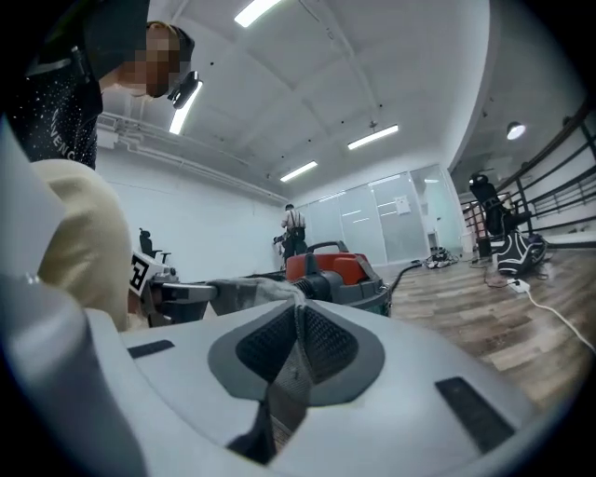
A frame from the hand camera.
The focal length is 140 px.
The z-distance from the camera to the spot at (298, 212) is 106.9 inches.
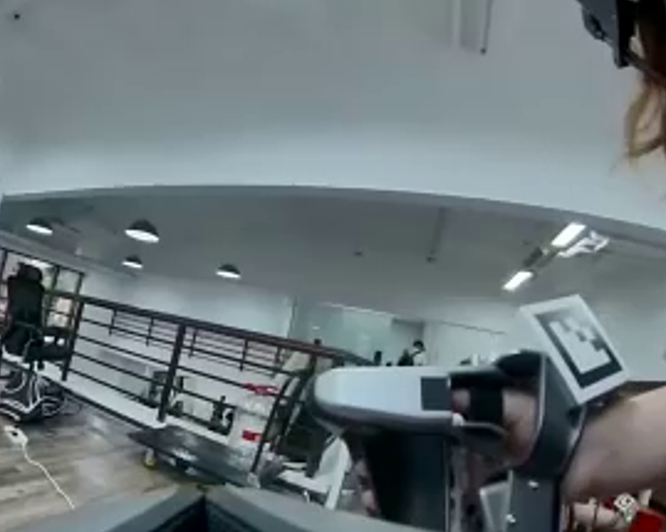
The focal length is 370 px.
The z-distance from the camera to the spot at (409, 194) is 110.6 inches.
